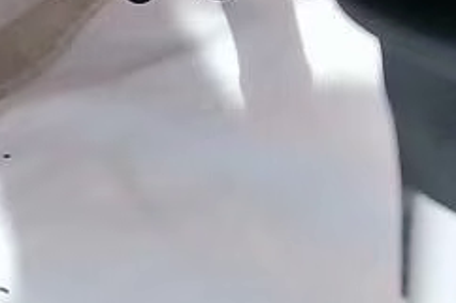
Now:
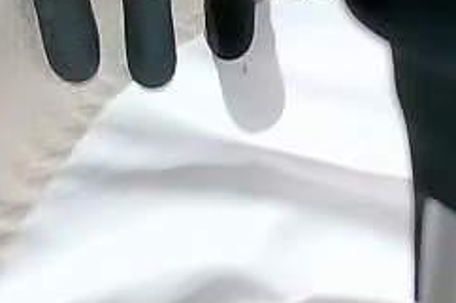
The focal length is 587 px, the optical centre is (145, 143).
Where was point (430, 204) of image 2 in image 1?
on the gripper
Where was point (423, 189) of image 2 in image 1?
on the gripper
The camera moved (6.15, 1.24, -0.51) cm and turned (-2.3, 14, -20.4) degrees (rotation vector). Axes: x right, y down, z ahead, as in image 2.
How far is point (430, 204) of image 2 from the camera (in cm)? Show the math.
In image 1: it moves with the camera, so can't triangulate
Depth ≈ 9.0 cm
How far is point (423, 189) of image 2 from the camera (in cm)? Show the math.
In image 1: it moves with the camera, so can't triangulate
Depth ≈ 9.1 cm
